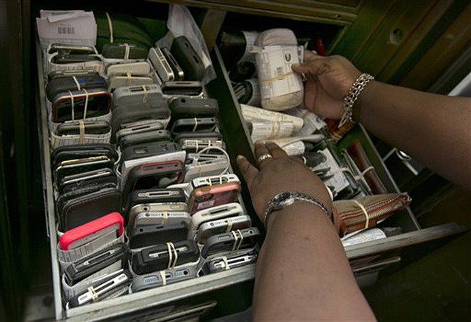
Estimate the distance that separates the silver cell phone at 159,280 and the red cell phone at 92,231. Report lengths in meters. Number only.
0.081
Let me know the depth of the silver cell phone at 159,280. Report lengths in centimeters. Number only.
68.0
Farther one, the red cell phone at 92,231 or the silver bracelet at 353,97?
silver bracelet
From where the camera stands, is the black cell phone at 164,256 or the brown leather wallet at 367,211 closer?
black cell phone
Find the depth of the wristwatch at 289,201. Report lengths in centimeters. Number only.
70.1
